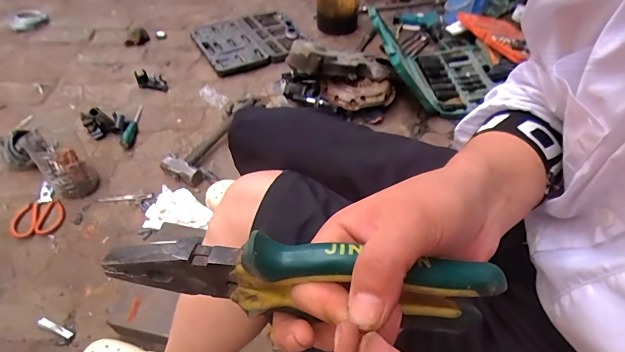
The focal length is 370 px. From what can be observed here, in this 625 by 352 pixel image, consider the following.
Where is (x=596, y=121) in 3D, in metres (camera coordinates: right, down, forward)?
(0.173, -0.033, 0.228)

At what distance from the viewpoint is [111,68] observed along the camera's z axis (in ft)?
3.902

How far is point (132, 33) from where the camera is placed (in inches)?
51.85

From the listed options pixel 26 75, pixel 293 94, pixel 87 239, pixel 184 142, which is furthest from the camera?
pixel 26 75

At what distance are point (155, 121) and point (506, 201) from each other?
1.024 m

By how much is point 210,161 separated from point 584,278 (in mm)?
851

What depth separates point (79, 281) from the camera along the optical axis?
2.477 ft

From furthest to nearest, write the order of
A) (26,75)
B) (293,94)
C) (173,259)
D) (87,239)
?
(26,75), (293,94), (87,239), (173,259)

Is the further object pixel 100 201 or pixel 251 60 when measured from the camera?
pixel 251 60

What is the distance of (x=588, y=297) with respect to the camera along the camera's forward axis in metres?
0.230

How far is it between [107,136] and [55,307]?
456 millimetres

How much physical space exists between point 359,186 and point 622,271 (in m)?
0.233

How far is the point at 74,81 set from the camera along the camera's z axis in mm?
1132

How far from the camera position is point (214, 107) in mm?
1120

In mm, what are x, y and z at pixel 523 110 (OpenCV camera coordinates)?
(180, -56, 319)

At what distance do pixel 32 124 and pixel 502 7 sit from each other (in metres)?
1.788

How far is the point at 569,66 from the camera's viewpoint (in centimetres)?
25.6

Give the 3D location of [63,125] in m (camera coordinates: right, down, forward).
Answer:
(-0.693, -0.141, 1.042)

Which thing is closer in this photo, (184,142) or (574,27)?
(574,27)

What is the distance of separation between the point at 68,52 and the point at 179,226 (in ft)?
2.825

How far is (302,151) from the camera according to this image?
0.414m

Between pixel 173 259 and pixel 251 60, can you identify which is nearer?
pixel 173 259

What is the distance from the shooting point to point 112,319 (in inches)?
26.41
